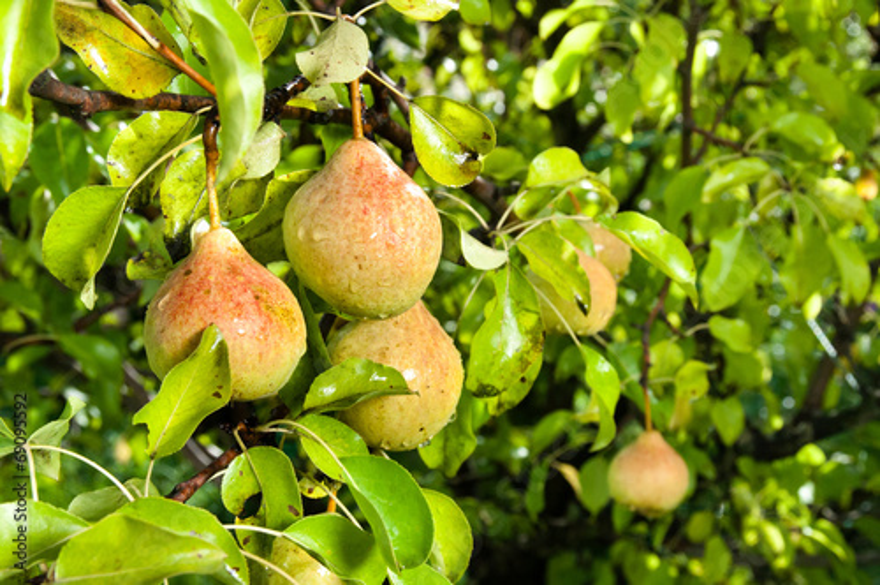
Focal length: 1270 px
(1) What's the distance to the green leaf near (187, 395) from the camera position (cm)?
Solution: 50.1 centimetres
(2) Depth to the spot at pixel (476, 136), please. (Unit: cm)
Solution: 58.4 centimetres
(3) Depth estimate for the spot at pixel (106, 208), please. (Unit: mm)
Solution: 540 millimetres
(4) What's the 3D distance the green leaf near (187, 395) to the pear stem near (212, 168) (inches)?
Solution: 3.6 inches
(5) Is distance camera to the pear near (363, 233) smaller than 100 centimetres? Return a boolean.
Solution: true
